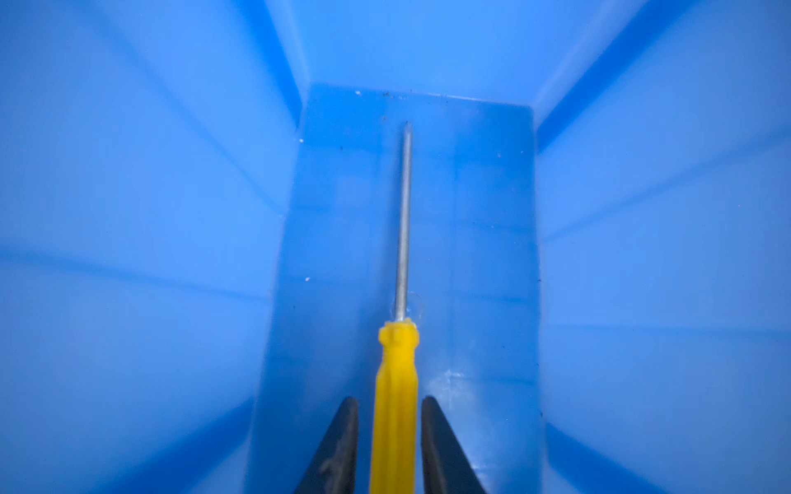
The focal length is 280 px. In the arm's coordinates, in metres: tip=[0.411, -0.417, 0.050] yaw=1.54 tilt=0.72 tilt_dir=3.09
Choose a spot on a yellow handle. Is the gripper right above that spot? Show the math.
Yellow handle: pixel (399, 338)
Going straight down, the gripper lands at: (388, 411)
Error right in the image ≈ 0.004 m
Error up in the image ≈ 0.022 m
Image right, in the arm's axes = (cos(yaw), sin(yaw)) = (cos(1.54), sin(1.54)) = (0.031, 1.000)
Image up, in the arm's axes = (-sin(yaw), cos(yaw)) = (-1.000, 0.031)
Move = error right × image right + error up × image up = 0.004 × (0.031, 1.000) + 0.022 × (-1.000, 0.031) = (-0.022, 0.005) m
New position = tip + move = (0.411, -0.417) + (-0.022, 0.005) = (0.389, -0.412) m
Length of the move = √((-0.022)² + 0.005²) = 0.023 m
Lined up (within 0.02 m)? 0.023 ≥ 0.02, so no
